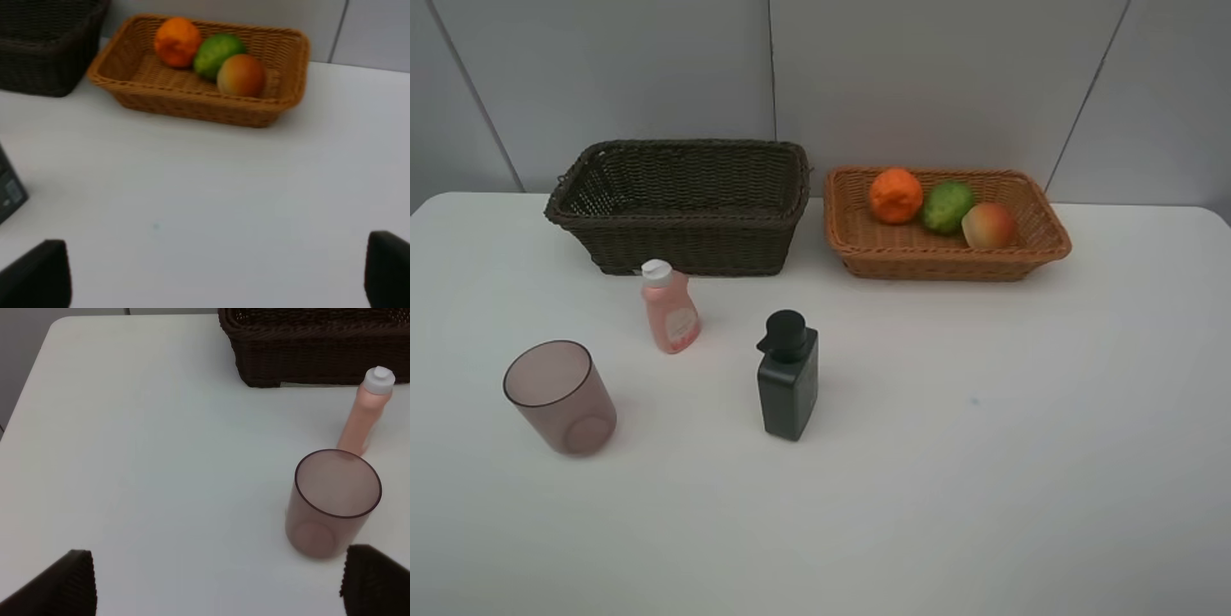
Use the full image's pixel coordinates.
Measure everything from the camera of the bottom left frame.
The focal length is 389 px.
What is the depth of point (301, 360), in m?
0.503
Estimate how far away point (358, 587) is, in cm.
10.7
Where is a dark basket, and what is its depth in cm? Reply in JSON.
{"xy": [320, 353], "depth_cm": 49.1}
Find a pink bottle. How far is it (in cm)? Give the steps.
Position in the image: (366, 414)
Opposite edges: (353, 404), (379, 417)
Span in pixels = sqrt((379 - 353)^2 + (417 - 404)^2) = 29 px
True span: about 3.0 cm
Depth = focal length * true span / span in pixels = 389 * 3.0 / 29 = 40.2 cm
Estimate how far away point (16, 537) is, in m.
0.409
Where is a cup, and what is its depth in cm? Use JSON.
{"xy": [334, 504], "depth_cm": 38.8}
